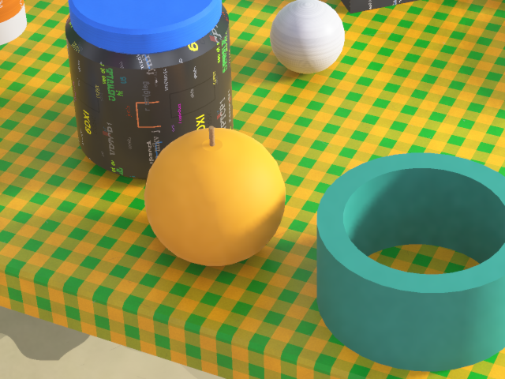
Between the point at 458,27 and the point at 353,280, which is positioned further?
the point at 458,27

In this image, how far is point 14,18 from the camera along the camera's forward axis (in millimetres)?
888

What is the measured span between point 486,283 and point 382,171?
9.0cm

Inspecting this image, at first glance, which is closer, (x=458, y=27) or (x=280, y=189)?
(x=280, y=189)

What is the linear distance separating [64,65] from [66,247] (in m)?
0.165

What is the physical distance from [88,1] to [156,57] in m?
0.047

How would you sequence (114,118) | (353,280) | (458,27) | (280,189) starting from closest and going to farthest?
(353,280)
(280,189)
(114,118)
(458,27)

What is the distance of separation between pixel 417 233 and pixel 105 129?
0.169 meters

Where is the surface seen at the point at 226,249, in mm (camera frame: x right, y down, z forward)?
(-12, 28, 698)

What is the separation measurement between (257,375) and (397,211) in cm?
10.6

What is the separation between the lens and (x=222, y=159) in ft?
2.278

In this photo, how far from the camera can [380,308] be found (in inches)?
25.69

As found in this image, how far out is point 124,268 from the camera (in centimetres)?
73.0

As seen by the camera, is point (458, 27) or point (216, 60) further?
point (458, 27)

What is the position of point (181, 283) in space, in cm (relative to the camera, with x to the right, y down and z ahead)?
(-3.5, 4.6, 71.9)

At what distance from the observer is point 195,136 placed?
71.0 centimetres

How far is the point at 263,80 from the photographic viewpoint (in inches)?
33.59

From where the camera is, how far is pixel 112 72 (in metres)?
0.737

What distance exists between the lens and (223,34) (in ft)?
2.476

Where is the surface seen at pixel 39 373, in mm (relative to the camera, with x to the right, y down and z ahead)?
(-255, 220, 1773)

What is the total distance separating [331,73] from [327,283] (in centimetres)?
21.2

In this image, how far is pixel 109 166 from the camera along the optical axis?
77.9 cm

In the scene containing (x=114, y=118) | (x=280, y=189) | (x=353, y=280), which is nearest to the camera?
(x=353, y=280)
